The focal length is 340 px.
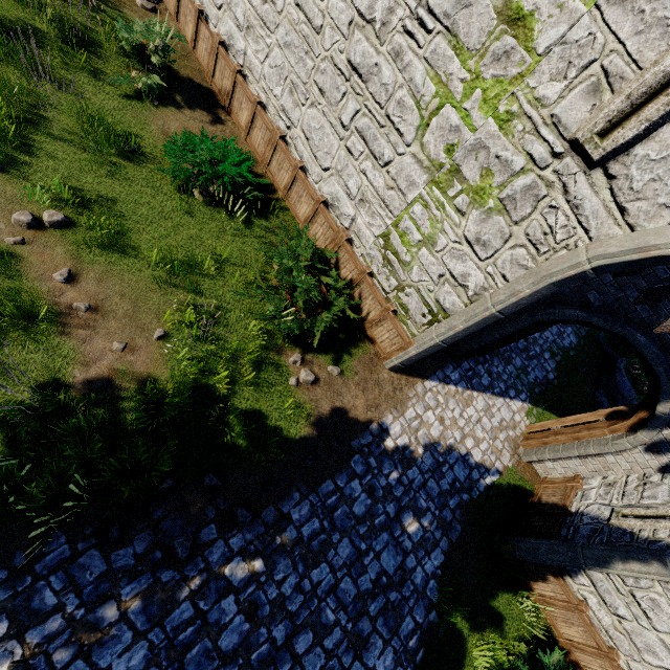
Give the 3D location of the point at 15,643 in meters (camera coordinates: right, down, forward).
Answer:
(-3.66, 3.52, 3.83)

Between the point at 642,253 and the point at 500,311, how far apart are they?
194 cm

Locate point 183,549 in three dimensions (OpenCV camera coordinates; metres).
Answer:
(-2.16, 3.06, 4.79)

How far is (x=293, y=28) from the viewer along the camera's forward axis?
6914 mm

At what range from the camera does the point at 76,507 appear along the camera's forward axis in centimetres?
453

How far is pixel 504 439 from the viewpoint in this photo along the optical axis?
923 cm

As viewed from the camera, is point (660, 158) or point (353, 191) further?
point (353, 191)

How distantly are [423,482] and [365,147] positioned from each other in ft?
23.5

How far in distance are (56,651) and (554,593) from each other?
28.6ft

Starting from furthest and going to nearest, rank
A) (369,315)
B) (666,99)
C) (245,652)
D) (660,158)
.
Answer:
(369,315), (245,652), (660,158), (666,99)

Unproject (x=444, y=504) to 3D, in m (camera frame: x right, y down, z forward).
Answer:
(2.42, 3.75, 7.43)

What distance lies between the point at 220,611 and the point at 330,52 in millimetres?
9747

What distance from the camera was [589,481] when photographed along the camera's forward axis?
27.0 feet

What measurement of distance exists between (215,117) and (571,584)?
1361 cm

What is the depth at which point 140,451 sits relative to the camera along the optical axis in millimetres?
5000

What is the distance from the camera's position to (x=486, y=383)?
9820 mm

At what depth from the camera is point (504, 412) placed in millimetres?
9680

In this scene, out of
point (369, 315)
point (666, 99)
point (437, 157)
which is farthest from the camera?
point (369, 315)

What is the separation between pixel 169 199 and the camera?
23.4 feet

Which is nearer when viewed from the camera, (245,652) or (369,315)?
(245,652)

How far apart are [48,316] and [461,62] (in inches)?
292

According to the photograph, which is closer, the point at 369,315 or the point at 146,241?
the point at 146,241

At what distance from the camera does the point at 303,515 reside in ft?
19.3
